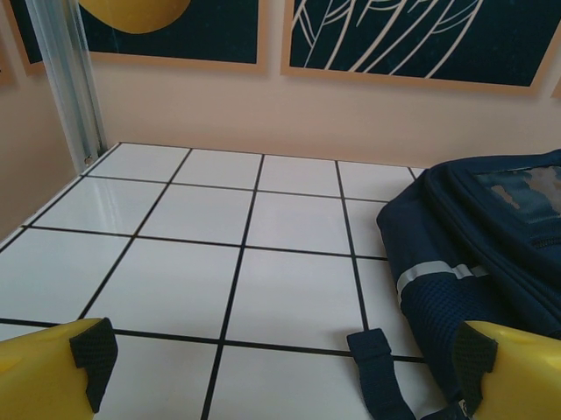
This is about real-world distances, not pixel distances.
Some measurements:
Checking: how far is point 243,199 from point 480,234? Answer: 229 mm
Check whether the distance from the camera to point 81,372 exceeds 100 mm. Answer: no
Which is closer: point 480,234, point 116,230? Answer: point 480,234
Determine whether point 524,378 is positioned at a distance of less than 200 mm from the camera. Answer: yes
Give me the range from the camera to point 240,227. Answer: 338 mm
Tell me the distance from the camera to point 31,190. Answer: 382 mm
